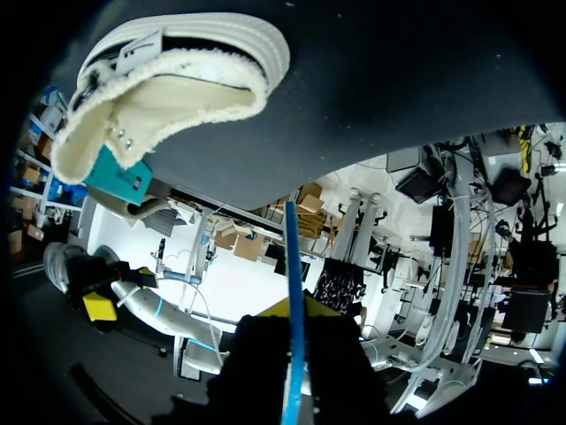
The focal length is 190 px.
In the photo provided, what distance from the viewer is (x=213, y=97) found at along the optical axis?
114mm

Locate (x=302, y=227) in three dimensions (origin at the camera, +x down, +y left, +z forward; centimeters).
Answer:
(1.4, -12.0, 309.9)

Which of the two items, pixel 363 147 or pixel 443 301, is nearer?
pixel 363 147

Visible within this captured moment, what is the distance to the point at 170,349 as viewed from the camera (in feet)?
8.023

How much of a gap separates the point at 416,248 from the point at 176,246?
4.526 meters

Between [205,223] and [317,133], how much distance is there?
1383 millimetres

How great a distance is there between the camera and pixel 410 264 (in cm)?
358.2

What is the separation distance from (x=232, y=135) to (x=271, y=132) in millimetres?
65

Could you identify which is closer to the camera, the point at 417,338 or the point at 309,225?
the point at 417,338

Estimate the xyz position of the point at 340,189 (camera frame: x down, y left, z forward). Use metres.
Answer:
(-0.423, -0.526, 2.091)

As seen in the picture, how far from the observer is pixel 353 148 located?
0.182 metres

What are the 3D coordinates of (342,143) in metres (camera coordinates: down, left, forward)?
(-0.089, -0.052, 0.182)

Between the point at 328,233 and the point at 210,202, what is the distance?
2.657 m

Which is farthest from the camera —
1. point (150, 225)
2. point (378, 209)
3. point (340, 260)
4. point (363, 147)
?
point (150, 225)

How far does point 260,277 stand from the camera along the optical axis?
3372 millimetres

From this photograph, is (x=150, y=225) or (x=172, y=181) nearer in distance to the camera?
(x=172, y=181)

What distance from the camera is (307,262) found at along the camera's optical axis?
11.345ft

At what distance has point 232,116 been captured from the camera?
0.112 m

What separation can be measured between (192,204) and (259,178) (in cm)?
122.6

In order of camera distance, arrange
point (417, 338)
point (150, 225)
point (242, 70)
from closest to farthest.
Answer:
point (242, 70) < point (417, 338) < point (150, 225)

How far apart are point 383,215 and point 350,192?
21.01 inches

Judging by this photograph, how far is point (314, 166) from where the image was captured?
9.88 inches

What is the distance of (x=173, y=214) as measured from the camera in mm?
2683
